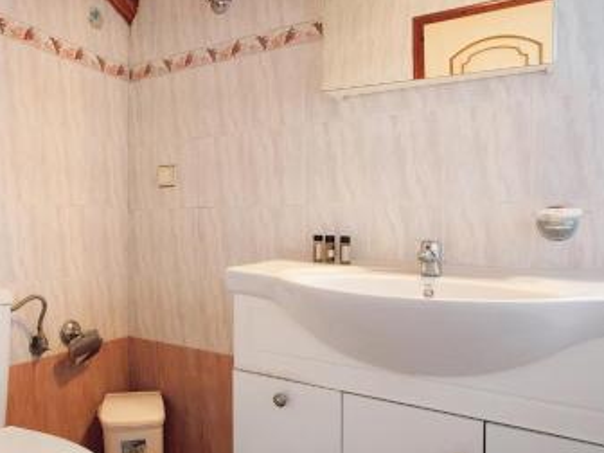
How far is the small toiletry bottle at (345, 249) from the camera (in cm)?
136.9
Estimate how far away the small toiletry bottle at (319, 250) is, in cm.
140.4
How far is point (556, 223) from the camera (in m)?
1.09
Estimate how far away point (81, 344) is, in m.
1.67
